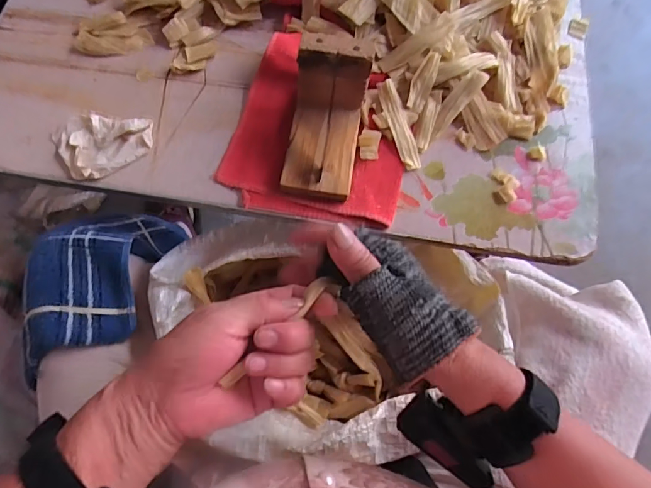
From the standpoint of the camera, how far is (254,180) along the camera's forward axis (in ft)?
1.249

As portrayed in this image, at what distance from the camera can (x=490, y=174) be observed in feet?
1.326

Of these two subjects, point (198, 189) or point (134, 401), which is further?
point (198, 189)

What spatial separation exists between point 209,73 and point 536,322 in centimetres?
41.1

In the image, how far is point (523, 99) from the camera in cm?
42.7

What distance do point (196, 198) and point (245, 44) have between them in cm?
17.4

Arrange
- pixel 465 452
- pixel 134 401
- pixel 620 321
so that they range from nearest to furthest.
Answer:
pixel 134 401 < pixel 465 452 < pixel 620 321

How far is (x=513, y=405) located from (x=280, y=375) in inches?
5.48

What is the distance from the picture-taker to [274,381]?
263 millimetres

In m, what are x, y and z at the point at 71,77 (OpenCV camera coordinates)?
(-0.245, -0.161, 0.410)

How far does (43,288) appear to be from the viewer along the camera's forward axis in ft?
1.212

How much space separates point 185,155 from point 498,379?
311 mm

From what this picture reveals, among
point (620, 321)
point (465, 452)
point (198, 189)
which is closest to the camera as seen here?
point (465, 452)

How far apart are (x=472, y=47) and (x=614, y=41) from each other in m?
0.907

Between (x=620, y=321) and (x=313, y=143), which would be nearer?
(x=313, y=143)

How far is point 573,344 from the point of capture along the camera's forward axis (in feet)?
1.356

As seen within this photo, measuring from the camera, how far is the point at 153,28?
1.412ft

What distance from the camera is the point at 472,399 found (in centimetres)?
27.0

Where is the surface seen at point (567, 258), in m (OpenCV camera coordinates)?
(0.209, 0.013, 0.383)

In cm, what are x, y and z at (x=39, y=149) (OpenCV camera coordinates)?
(-25.6, -8.4, 38.0)

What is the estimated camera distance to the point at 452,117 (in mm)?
408

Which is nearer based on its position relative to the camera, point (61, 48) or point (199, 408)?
point (199, 408)

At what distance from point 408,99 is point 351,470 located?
0.315m
